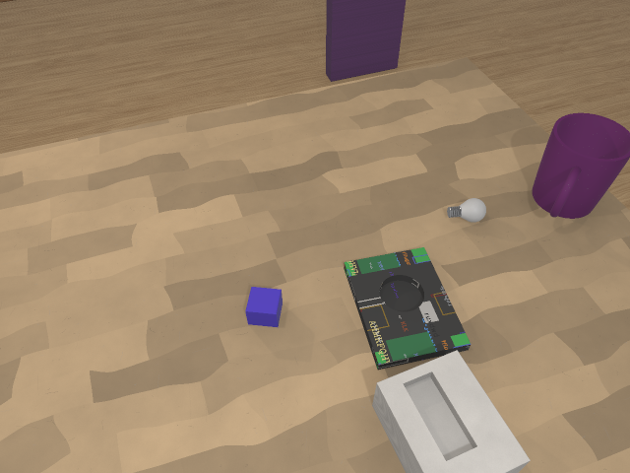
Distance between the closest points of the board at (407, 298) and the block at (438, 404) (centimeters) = 2.0 centimetres
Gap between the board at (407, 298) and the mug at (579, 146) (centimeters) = 15.5 centimetres
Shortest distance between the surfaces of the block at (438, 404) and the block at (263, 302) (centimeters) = 12.7 centimetres
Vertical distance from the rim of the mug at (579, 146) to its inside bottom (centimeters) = 9.8 centimetres
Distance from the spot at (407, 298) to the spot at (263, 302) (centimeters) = 16.0 centimetres
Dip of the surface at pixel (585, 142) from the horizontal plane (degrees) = 87 deg
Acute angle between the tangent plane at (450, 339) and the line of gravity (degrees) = 90 deg
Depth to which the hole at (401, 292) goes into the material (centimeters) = 1.1 centimetres
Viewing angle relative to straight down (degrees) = 41 deg
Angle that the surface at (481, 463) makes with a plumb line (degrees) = 90 deg
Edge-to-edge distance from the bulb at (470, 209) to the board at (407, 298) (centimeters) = 6.1 centimetres
